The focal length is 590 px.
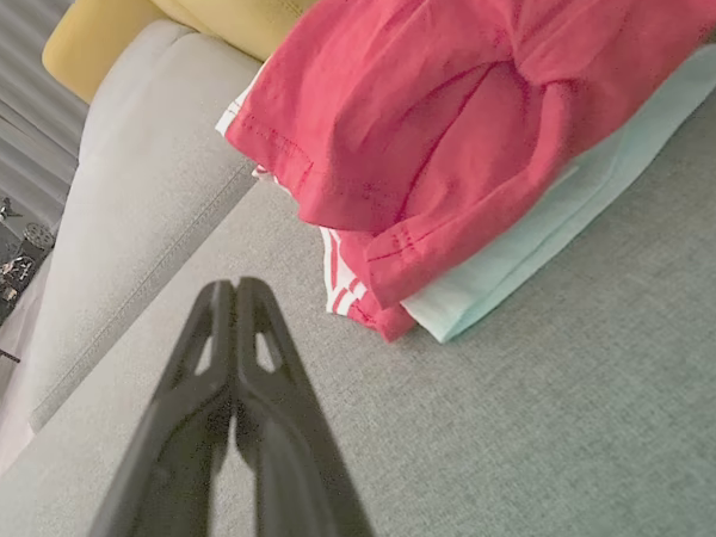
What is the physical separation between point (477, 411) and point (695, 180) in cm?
9.6

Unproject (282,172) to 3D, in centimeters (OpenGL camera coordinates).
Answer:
(-3.6, 4.6, -28.2)

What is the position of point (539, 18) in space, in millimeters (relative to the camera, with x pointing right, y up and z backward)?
(54, 75, -189)

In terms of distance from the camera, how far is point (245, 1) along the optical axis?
0.563 m

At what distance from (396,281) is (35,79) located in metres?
3.785

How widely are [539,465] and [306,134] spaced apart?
0.167 meters

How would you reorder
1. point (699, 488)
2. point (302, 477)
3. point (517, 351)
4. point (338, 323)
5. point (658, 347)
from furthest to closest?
point (338, 323), point (517, 351), point (658, 347), point (699, 488), point (302, 477)

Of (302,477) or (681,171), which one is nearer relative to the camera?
(302,477)

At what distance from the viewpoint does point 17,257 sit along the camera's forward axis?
308.2cm

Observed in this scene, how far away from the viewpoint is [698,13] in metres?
0.182

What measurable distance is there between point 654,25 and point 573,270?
2.97 inches

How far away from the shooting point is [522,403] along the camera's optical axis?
0.639ft

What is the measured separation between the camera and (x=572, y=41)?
0.612 ft

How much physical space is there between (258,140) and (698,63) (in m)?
0.171

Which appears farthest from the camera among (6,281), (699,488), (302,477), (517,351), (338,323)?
(6,281)

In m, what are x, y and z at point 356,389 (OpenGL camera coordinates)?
(-0.001, -0.048, -0.238)

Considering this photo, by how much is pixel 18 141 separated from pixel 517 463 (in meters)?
3.910

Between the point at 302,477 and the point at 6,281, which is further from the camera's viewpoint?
the point at 6,281

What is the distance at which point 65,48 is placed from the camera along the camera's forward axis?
2564 millimetres

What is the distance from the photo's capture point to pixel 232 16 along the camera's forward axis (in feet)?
2.258

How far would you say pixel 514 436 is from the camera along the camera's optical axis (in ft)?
0.627

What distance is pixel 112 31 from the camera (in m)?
2.541

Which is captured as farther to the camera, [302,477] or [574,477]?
[574,477]
